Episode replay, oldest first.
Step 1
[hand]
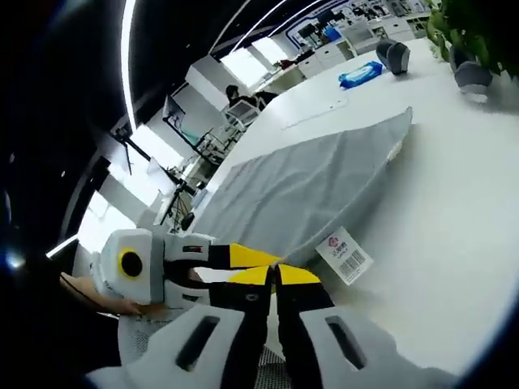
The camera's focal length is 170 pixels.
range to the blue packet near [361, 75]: 41.9 cm.
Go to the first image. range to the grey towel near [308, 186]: 32.2 cm.
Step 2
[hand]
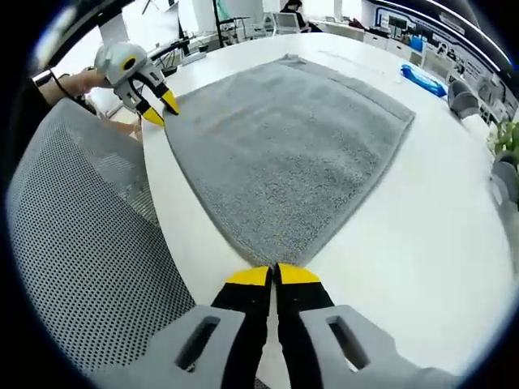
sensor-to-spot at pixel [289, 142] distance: 18.7 cm.
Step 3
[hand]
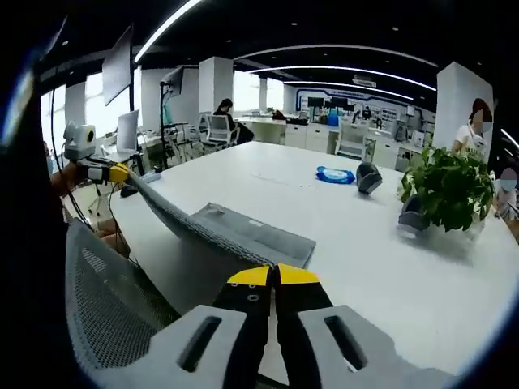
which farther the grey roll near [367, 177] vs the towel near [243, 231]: The grey roll.
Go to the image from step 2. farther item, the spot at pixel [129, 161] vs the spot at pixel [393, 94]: The spot at pixel [393, 94].
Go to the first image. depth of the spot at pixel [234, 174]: 69.2 cm.
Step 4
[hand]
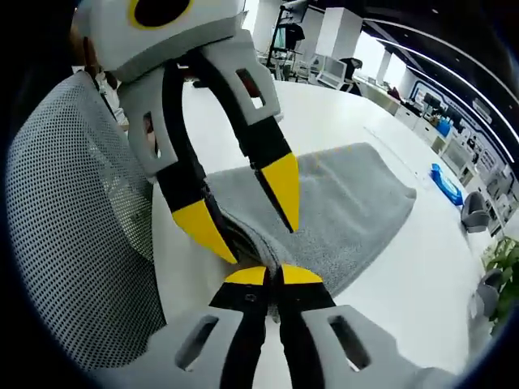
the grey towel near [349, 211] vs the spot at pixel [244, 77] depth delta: 13.3 cm.
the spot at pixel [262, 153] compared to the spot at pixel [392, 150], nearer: The spot at pixel [262, 153].
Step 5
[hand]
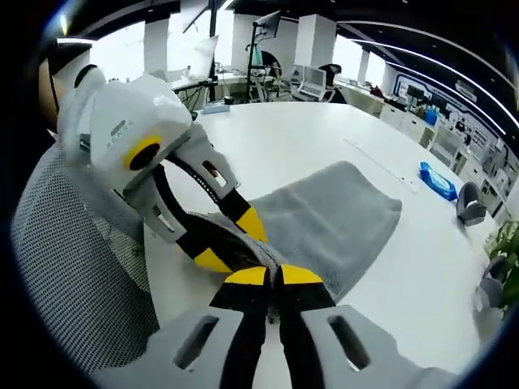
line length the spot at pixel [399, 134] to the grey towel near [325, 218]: 83.5 cm.
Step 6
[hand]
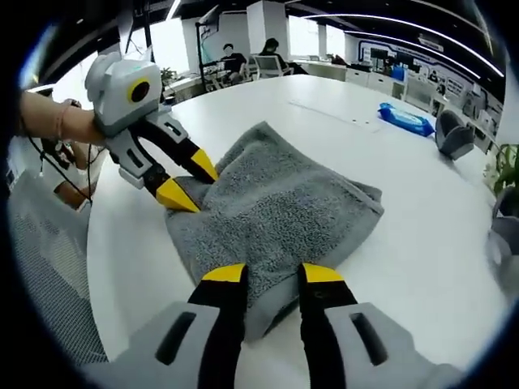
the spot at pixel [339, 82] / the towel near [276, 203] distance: 93.9 cm.
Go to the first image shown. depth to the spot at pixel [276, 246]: 28.3 cm.
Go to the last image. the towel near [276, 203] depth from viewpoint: 14.5 cm.
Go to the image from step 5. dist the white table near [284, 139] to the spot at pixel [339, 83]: 344.0 cm.
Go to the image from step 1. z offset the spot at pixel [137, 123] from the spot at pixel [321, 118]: 297.1 cm.
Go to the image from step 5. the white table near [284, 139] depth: 45.7 cm.
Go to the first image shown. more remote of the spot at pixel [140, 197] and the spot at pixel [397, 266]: The spot at pixel [140, 197].
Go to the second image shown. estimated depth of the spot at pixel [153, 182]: 18.5 cm.
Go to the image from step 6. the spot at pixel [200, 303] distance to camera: 6.3 cm.
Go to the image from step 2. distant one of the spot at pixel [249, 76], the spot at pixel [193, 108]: The spot at pixel [249, 76].
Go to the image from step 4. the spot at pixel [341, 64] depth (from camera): 193.7 cm.
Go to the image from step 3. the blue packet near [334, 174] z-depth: 73.6 cm.
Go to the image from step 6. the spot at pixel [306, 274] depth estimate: 9.5 cm.
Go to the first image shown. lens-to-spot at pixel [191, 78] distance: 374.7 cm.
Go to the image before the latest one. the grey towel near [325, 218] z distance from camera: 25.6 cm.
